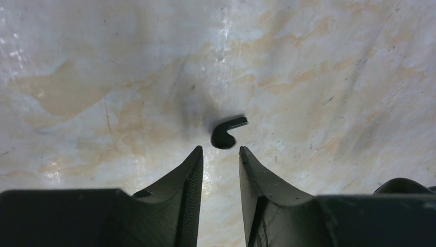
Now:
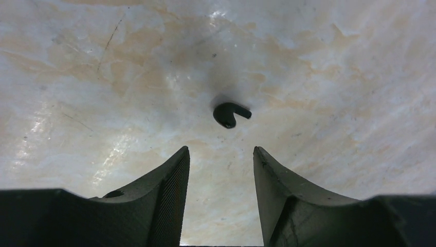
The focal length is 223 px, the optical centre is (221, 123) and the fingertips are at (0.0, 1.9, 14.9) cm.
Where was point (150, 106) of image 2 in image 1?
[171, 151]
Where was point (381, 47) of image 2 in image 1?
out of view
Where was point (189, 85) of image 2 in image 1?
[190, 119]
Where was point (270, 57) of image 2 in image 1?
[245, 55]
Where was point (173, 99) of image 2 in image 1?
[184, 137]
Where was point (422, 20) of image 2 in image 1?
out of view
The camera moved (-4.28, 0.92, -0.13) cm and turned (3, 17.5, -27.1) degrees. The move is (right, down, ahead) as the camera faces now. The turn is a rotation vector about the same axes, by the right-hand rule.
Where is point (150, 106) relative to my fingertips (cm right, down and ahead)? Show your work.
Same point in image 1: (171, 151)
Lens distortion: small
Without the rotation = (171, 151) rotated by (-3, -17.5, 27.1) degrees = (82, 120)
Disparity in x = 82 − 150 = -68 px
Pixels from centre = 82 − 221 = -139 px
Depth = (focal length × move right − pixels from centre × move ahead) ÷ disparity = (223 × (-4.28) − (-139) × (-0.13)) ÷ (-68) = (-954.44 − 18.07) ÷ (-68) = -972.51 ÷ (-68) = 14.3 cm
Right of the camera = (x − centre x) × depth ÷ focal length = (150 − 221) × 14.3 ÷ 223 = -4.6 cm
Down from the camera = (y − centre y) × depth ÷ focal length = (106 − 123) × 14.3 ÷ 223 = -1.1 cm
Offset = (right, down, depth) − fingertips = (-4.6, -1.1, 14.3) − (0.0, 1.9, 14.9) = (-4.6, -3.0, -0.6) cm
Between the fingers? no
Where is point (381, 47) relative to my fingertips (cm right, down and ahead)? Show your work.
Same point in image 1: out of view, so can't triangulate
Estimated depth ≈ 16.6 cm
Right of the camera ≈ 12.1 cm
Down from the camera ≈ -5.7 cm
Offset = (right, down, depth) − fingertips = (12.1, -5.7, 16.6) − (0.0, 1.9, 14.9) = (12.1, -7.6, 1.7) cm
Between the fingers? no
